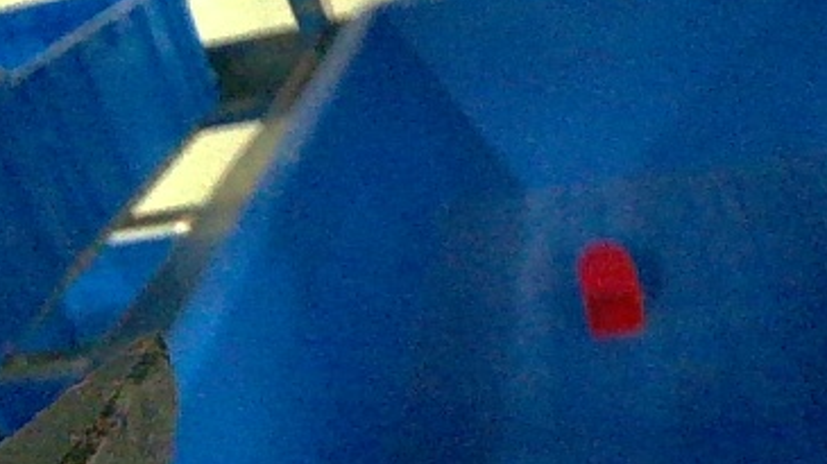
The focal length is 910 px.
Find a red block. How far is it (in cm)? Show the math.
Position in the image: (612, 288)
Edge pixels: (602, 240), (620, 336)
Size in the image = √((620 - 602)² + (336 - 240)²) = 98 px
Real size ≈ 5.8 cm
Depth = focal length · real size / size in the image = 910 · 5.8 / 98 = 53.9 cm
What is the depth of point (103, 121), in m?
0.860
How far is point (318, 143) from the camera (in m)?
0.467
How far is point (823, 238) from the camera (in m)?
0.568
